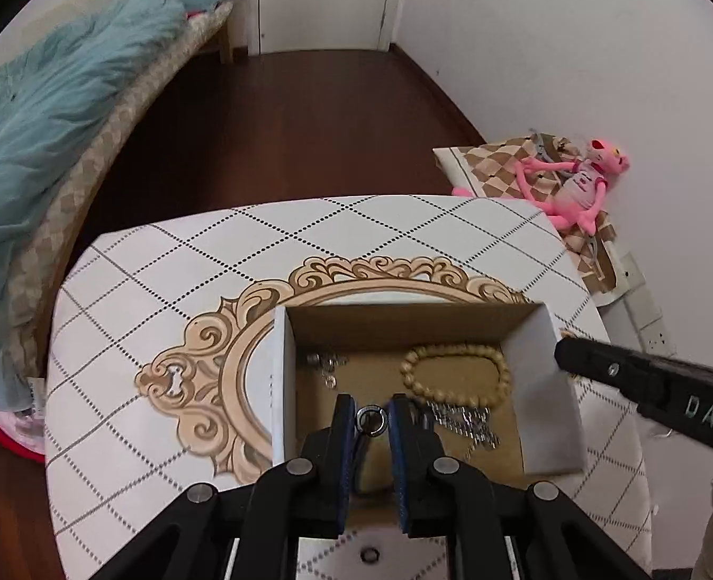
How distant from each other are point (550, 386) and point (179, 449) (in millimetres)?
262

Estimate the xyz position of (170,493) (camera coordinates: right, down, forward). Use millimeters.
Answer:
(-134, 139, 167)

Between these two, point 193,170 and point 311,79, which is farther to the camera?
point 311,79

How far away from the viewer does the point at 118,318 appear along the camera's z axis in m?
0.232

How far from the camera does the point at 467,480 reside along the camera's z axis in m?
0.062

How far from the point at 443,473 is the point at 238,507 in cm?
4.9

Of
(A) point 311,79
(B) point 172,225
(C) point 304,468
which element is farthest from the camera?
(A) point 311,79

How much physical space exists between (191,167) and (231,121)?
32.3 cm

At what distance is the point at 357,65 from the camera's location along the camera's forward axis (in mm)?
1585

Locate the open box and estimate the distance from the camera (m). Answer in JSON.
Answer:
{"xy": [551, 409], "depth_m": 0.179}

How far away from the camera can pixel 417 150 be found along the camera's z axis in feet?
3.721

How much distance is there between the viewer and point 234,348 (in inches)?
9.10

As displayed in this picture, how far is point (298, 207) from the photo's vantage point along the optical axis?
0.308 metres

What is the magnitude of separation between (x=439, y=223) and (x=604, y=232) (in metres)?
0.585

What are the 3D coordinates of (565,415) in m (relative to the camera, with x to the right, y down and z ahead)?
(0.133, 0.077, 0.164)

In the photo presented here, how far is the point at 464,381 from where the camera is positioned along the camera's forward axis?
0.231 meters

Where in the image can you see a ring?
(371, 417)

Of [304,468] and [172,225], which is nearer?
[304,468]

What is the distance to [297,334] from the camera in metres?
0.203
